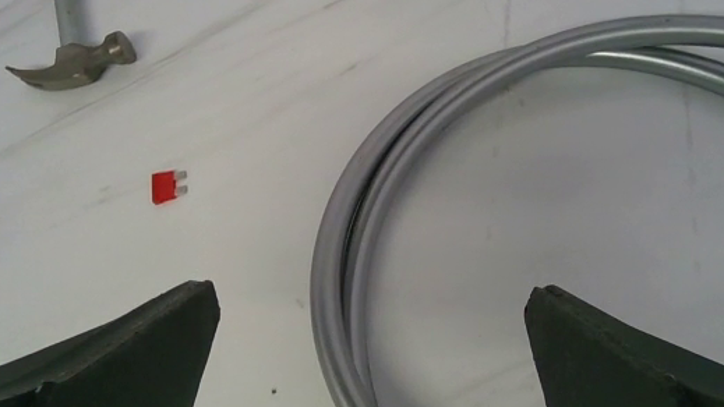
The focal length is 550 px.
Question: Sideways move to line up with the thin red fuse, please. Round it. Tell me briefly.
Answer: Approximately 0.12 m left.

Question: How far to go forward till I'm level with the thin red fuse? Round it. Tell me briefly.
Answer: About 0.13 m, forward only.

